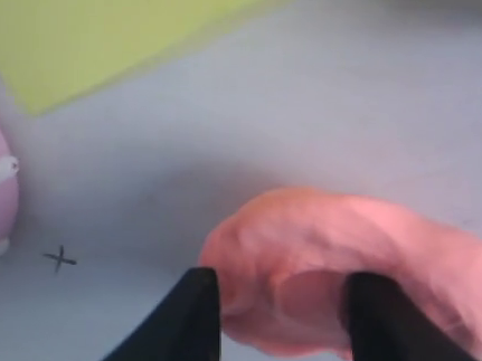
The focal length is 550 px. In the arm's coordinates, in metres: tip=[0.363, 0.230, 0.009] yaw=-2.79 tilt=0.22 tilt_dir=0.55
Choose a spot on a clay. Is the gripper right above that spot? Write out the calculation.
Clay: at (372, 245)
Spot straight below the gripper: (288, 309)
Gap right in the image ≈ 0.016 m
Gap up in the image ≈ 0.018 m
Image right, in the arm's axes = (cos(yaw), sin(yaw)) = (cos(-2.79), sin(-2.79)) = (-0.939, -0.344)
Image up, in the arm's axes = (-sin(yaw), cos(yaw)) = (0.344, -0.939)
Move = gap right × image right + gap up × image up = 0.016 × (-0.939, -0.344) + 0.018 × (0.344, -0.939) = (-0.009, -0.022) m
New position = tip + move = (0.363, 0.230) + (-0.009, -0.022) = (0.354, 0.208) m
Length of the move = √((-0.009)² + (-0.022)²) = 0.024 m
Lined up (within 0.02 m)? 0.024 ≥ 0.02, so no
